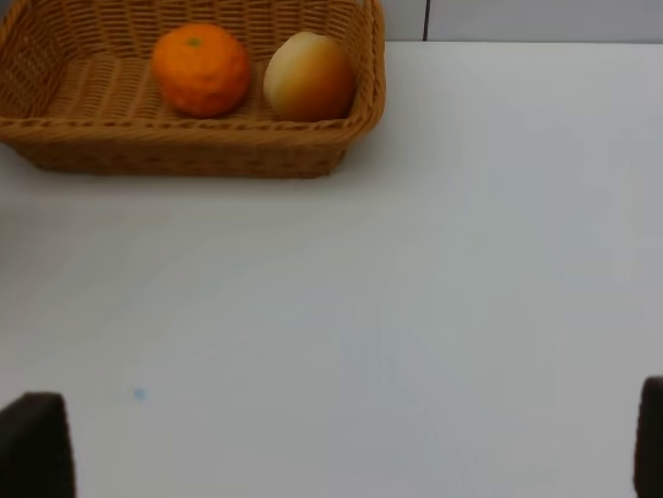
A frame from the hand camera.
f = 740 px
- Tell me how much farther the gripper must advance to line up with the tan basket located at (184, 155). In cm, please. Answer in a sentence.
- Counting only the direction the gripper points, the tan basket located at (184, 155) is ahead of the jaw tips by 41.1 centimeters.
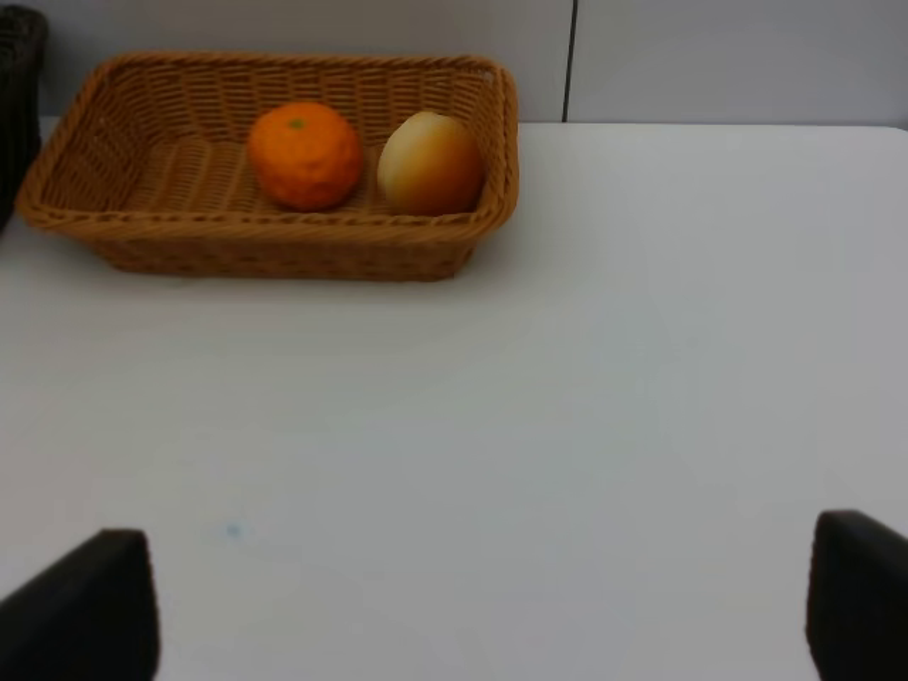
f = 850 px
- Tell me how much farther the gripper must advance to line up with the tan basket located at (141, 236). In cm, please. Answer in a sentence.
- Counting only the direction the gripper points, the tan basket located at (141, 236) is ahead of the jaw tips by 38.3 centimeters.
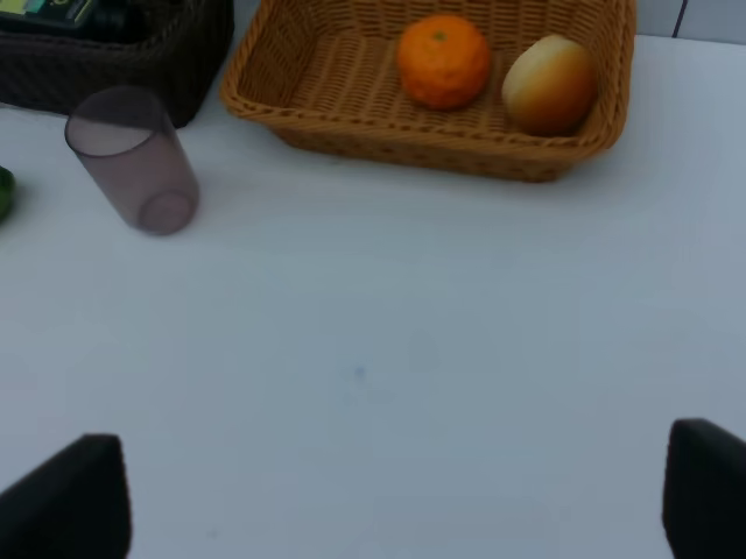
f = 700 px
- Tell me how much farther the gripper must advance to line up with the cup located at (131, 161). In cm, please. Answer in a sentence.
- Counting only the direction the gripper points, the cup located at (131, 161) is ahead of the jaw tips by 37.1 centimeters.
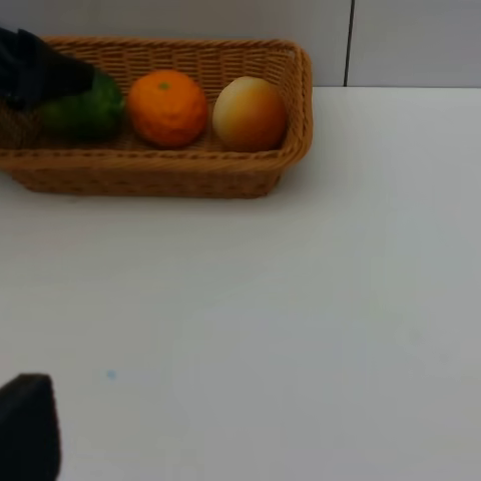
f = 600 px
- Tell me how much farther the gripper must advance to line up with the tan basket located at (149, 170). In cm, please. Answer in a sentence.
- Counting only the direction the gripper points, the tan basket located at (149, 170) is ahead of the jaw tips by 38.7 centimeters.
